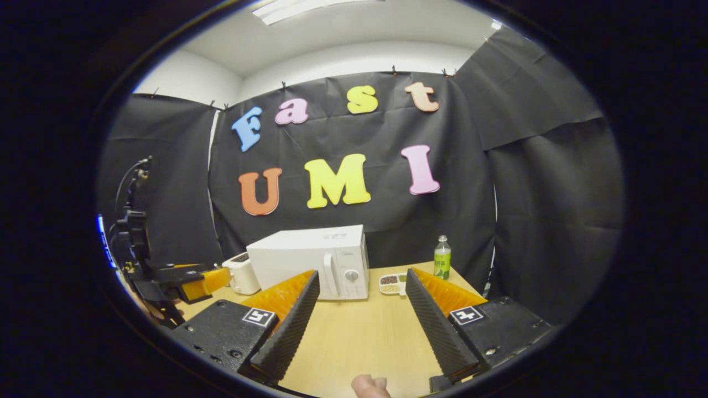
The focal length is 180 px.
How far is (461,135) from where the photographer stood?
828 millimetres

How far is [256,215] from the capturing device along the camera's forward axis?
36.64 inches

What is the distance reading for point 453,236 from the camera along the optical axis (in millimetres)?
864

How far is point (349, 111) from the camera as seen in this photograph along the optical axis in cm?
92.4

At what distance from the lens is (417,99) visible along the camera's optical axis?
34.05 inches

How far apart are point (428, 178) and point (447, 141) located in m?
0.281

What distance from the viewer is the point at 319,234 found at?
71.6cm

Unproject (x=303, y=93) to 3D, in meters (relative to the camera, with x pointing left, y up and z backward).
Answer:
(0.355, 0.830, -0.937)

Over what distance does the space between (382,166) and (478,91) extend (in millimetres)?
835

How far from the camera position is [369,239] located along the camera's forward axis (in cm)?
91.8

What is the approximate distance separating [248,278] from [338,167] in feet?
2.493

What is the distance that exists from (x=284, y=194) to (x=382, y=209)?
553 millimetres

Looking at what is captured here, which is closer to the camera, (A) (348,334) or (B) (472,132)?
(A) (348,334)

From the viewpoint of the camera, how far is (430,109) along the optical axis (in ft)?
2.807

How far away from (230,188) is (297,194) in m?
0.475

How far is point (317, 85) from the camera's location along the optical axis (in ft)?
3.042

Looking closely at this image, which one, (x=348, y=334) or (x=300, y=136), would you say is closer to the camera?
(x=348, y=334)

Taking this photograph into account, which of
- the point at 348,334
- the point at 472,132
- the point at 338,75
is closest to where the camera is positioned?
the point at 348,334

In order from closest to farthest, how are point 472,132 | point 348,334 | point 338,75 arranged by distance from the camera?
point 348,334
point 472,132
point 338,75

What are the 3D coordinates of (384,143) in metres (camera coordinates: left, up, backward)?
(-0.149, 0.359, -0.904)

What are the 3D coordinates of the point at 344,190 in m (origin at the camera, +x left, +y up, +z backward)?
(0.065, 0.069, -0.936)

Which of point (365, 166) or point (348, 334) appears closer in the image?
point (348, 334)

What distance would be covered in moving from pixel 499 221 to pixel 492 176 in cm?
29.2
